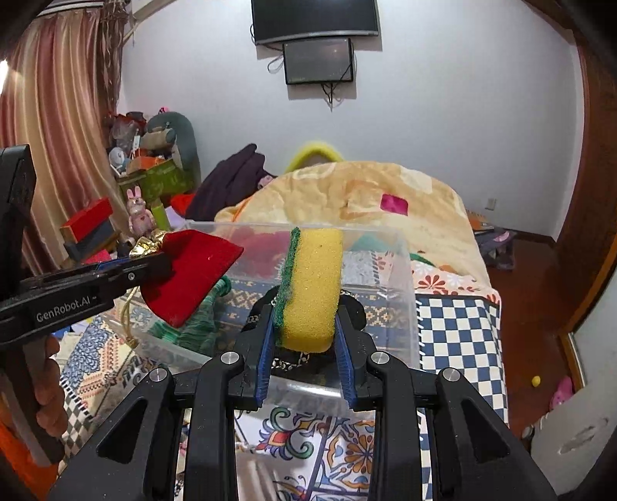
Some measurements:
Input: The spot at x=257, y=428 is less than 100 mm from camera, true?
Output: Nope
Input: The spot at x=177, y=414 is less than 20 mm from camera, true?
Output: Nope
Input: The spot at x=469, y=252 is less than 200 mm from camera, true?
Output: Nope
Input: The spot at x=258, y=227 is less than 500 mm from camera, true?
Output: Yep
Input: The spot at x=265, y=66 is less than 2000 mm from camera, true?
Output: Yep
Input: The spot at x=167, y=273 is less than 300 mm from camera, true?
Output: Yep
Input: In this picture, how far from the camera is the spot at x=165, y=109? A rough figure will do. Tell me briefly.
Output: Estimated at 1378 mm.
